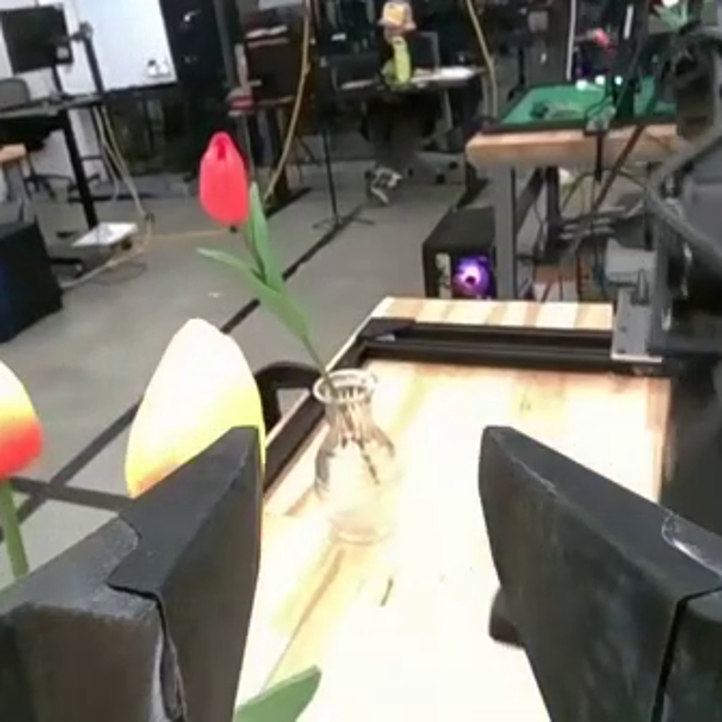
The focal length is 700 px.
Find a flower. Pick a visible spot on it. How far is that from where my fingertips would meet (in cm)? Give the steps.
Where the fingertips would meet: pixel (371, 462), depth: about 11.0 cm
Flower: pixel (225, 195), depth: about 40.9 cm
Forward = object depth - fingertip depth = 40.9 - 11.0 = 29.9 cm
Right of the fingertips: about -5.8 cm
Down from the fingertips: about -10.4 cm
Total distance = sqrt(forward^2 + right^2 + down^2) = sqrt(29.9^2 + (-5.8)^2 + (-10.4)^2) = 32.2 cm
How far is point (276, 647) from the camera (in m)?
0.48
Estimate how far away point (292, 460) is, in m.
0.69
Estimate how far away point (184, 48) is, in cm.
511.2
